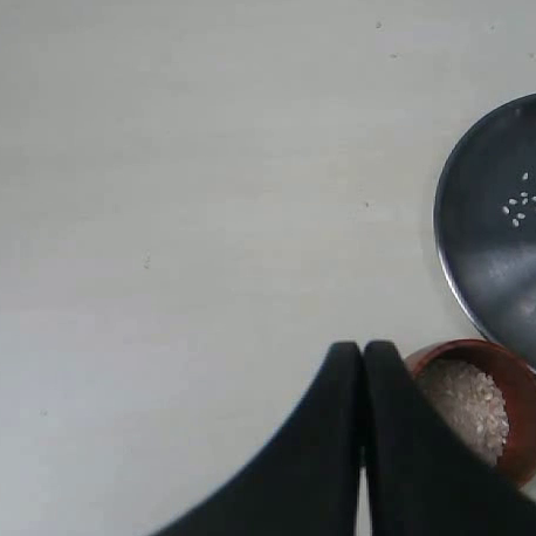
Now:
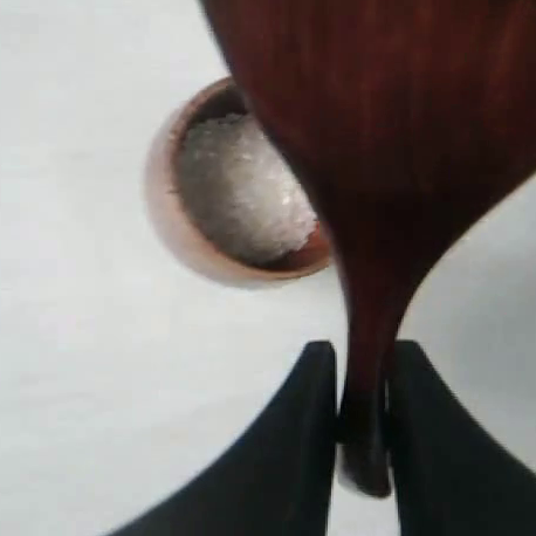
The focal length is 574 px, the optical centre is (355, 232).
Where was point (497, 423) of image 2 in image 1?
out of view
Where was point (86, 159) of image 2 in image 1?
hidden
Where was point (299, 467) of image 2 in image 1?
on the gripper
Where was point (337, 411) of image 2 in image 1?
on the gripper
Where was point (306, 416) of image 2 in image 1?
on the gripper
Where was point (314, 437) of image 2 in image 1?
on the gripper
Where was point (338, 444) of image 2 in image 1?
on the gripper
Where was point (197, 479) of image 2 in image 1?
on the gripper
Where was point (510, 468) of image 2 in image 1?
on the gripper
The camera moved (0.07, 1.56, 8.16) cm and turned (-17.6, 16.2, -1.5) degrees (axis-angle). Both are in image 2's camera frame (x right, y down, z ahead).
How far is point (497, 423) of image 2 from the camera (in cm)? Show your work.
Same point in image 1: out of view, so can't triangulate
Estimated depth ≈ 30.1 cm
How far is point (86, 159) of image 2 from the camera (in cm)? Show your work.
Same point in image 1: hidden, so can't triangulate
Estimated depth ≈ 23.5 cm
